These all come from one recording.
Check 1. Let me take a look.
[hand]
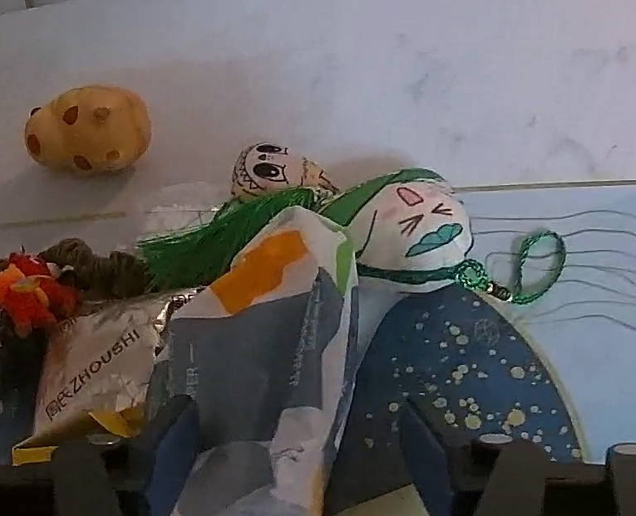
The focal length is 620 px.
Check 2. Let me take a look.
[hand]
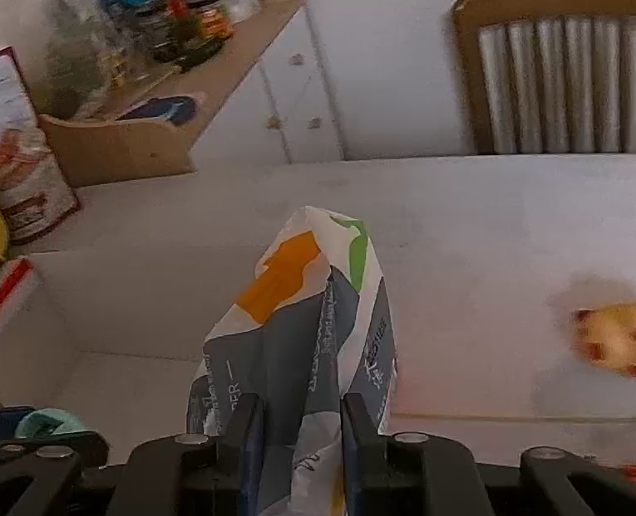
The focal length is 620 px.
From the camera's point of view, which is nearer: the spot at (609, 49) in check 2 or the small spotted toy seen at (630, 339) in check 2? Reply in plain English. In the comparison between the spot at (609, 49) in check 2 and the small spotted toy seen at (630, 339) in check 2, the closer to the camera is the small spotted toy seen at (630, 339) in check 2.
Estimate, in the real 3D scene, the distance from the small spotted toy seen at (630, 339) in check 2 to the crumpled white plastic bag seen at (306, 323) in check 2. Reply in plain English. The crumpled white plastic bag seen at (306, 323) in check 2 lies at a distance from the small spotted toy seen at (630, 339) in check 2 of about 274 millimeters.
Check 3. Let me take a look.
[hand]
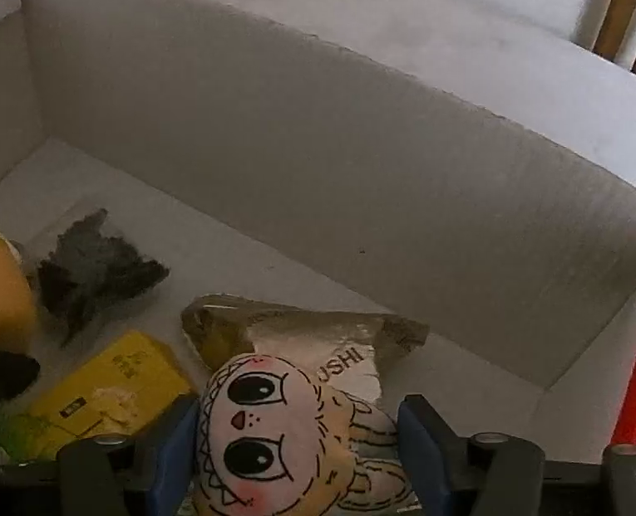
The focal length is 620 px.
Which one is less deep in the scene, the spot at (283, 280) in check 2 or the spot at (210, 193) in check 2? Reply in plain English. Of the spot at (283, 280) in check 2 and the spot at (210, 193) in check 2, the lower depth value goes to the spot at (283, 280) in check 2.
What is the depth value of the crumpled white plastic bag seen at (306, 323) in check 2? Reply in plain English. The crumpled white plastic bag seen at (306, 323) in check 2 is at a depth of 151 millimeters.
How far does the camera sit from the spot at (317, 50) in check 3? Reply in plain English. Seen from the camera, the spot at (317, 50) in check 3 lies at a depth of 192 millimeters.
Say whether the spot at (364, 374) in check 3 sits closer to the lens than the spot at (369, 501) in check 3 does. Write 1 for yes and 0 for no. 0
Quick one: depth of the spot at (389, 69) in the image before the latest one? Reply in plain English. The distance between the lens and the spot at (389, 69) in the image before the latest one is 1237 millimeters.
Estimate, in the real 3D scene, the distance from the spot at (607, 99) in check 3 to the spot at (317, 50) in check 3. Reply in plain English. As the crow flies, the spot at (607, 99) in check 3 to the spot at (317, 50) in check 3 is 267 millimeters.
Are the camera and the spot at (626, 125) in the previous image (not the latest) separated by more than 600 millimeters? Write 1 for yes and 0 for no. 1
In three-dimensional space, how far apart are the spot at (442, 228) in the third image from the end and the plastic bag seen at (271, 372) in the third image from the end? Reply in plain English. As the crow flies, the spot at (442, 228) in the third image from the end to the plastic bag seen at (271, 372) in the third image from the end is 110 millimeters.
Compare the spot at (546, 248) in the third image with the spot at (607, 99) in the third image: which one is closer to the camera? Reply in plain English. Of the spot at (546, 248) in the third image and the spot at (607, 99) in the third image, the camera is closer to the spot at (546, 248) in the third image.
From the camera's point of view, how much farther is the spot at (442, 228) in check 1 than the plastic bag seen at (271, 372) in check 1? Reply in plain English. Along the optical axis, the spot at (442, 228) in check 1 is offset behind the plastic bag seen at (271, 372) in check 1 by 86 millimeters.
